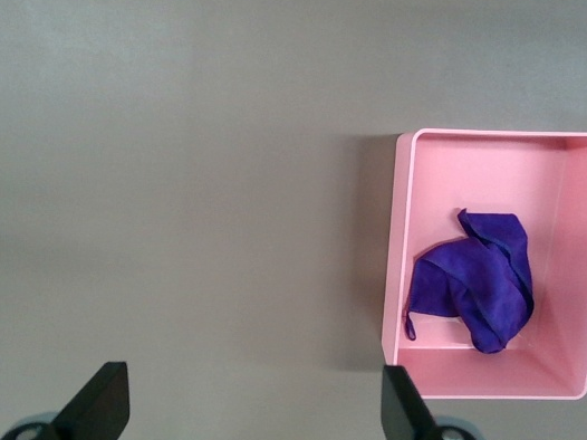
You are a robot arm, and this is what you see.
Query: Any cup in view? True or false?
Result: false
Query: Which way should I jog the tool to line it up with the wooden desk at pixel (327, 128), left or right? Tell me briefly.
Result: I can't see the wooden desk here.
